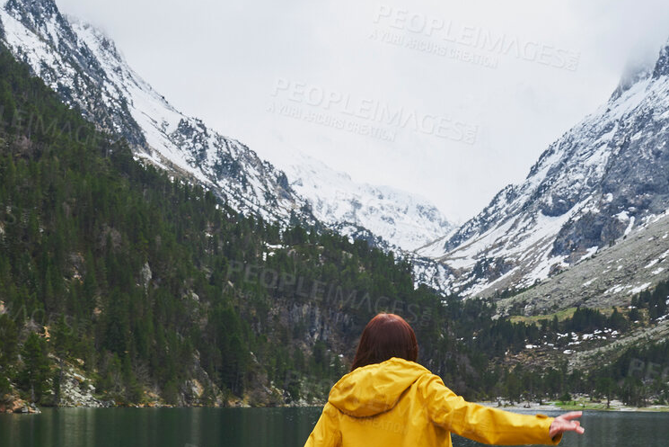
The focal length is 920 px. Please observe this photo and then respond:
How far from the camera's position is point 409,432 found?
23.9 ft

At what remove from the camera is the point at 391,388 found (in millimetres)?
7375

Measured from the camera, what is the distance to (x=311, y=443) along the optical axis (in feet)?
24.8

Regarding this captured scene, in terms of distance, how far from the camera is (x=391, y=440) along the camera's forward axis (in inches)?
287
